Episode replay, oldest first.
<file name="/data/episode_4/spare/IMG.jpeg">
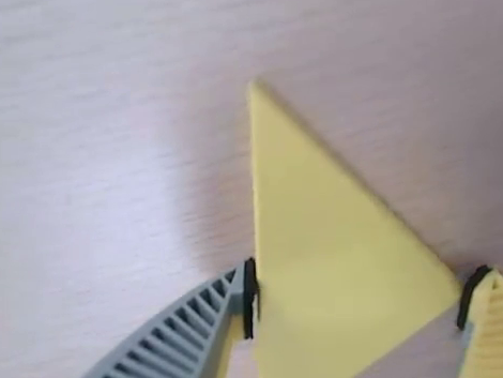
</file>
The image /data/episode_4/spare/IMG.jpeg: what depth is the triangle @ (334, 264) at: 4.6 inches
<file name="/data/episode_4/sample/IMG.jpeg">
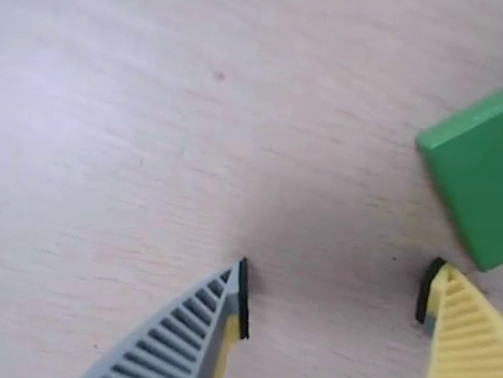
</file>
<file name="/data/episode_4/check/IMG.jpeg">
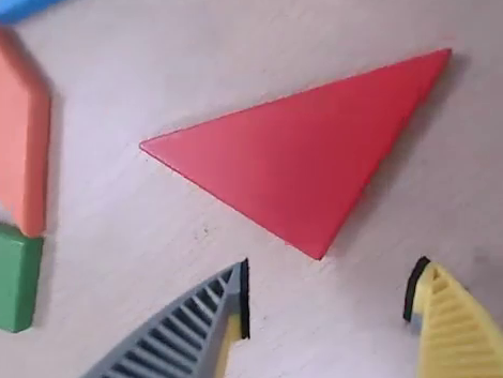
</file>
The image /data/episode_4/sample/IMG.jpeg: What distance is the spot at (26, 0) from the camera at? 3.9 inches
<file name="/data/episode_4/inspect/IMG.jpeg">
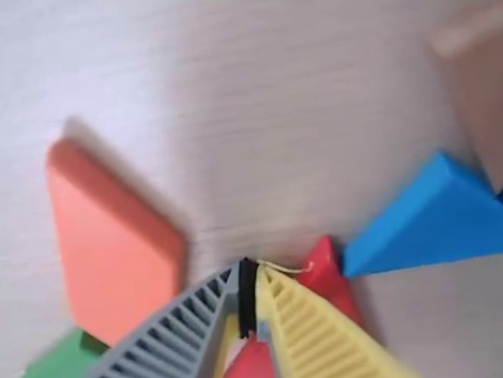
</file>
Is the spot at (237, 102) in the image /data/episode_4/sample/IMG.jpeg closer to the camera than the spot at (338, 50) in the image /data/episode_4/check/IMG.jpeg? yep
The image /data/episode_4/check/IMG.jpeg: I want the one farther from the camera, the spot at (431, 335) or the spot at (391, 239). the spot at (391, 239)
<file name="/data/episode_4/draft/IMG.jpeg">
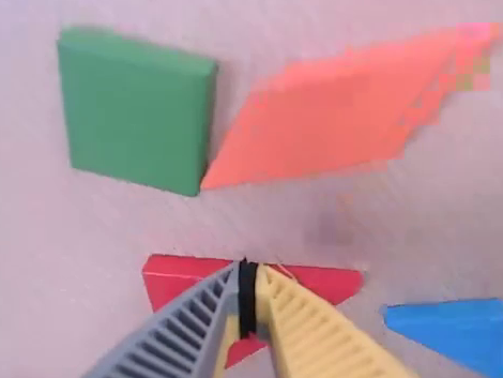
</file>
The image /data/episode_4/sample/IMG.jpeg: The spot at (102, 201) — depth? 4.5 inches
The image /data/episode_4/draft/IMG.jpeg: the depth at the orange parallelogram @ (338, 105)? 4.3 inches
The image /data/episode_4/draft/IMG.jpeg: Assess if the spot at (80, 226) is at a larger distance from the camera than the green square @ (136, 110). yep
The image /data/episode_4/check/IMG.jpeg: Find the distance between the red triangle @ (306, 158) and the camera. 5.5 inches
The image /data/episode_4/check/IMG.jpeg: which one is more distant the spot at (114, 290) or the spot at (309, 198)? the spot at (114, 290)
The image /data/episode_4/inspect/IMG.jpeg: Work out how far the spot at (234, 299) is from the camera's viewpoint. 4.2 inches
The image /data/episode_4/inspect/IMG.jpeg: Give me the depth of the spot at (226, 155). 3.7 inches
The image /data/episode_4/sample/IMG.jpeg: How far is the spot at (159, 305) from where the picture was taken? 5.0 inches
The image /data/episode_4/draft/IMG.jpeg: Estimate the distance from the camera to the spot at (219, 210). 5.3 inches
